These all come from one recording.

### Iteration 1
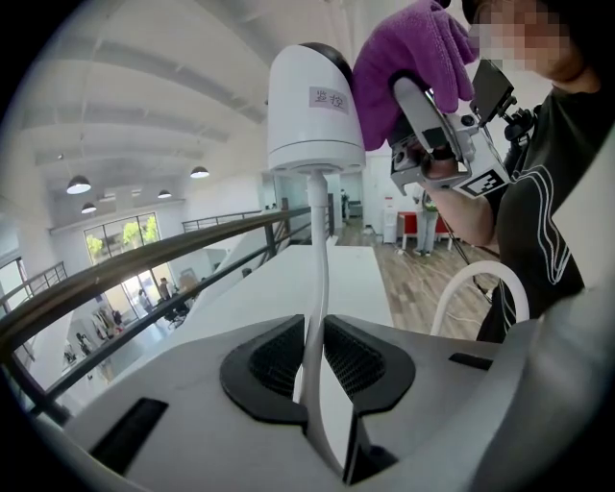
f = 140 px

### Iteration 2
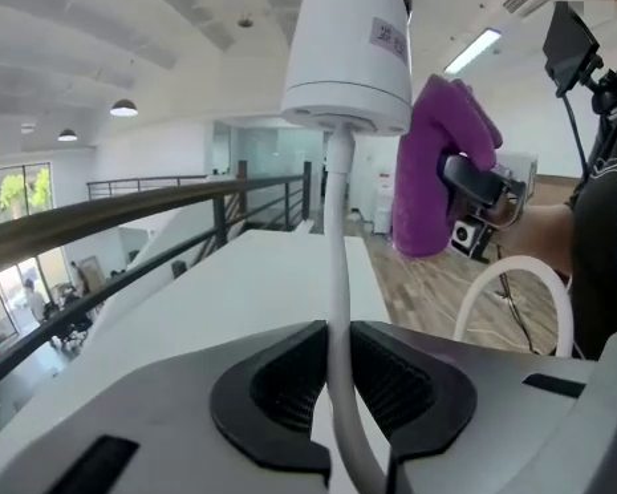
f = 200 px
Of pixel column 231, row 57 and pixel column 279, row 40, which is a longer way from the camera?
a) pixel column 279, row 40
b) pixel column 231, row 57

b) pixel column 231, row 57

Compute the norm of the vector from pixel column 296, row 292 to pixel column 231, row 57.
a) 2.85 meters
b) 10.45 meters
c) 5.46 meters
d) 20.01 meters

c) 5.46 meters

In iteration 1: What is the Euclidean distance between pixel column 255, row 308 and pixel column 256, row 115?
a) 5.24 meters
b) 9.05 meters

a) 5.24 meters

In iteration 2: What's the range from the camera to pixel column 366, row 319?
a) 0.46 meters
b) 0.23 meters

a) 0.46 meters

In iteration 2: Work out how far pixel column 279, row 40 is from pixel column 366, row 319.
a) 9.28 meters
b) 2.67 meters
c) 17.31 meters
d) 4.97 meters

d) 4.97 meters

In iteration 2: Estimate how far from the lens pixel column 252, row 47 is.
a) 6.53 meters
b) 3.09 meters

b) 3.09 meters

